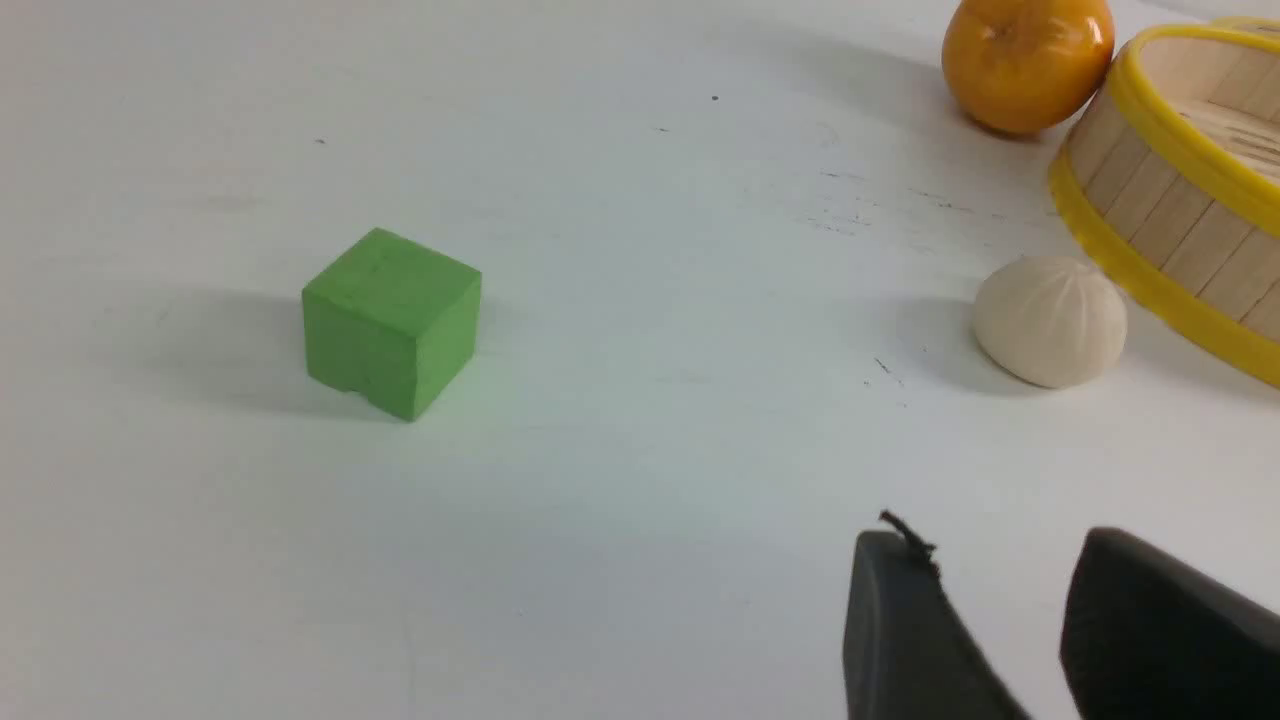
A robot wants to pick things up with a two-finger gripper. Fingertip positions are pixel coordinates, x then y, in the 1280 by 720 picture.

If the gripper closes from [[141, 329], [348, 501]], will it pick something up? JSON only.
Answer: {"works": false, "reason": "misses"}

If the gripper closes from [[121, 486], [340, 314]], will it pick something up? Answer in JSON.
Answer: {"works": false, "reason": "finger_hits_object"}

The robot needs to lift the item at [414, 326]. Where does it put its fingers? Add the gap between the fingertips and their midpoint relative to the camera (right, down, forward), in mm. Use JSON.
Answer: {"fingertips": [[317, 264], [512, 408]], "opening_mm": 82, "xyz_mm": [-70, -11, 270]}

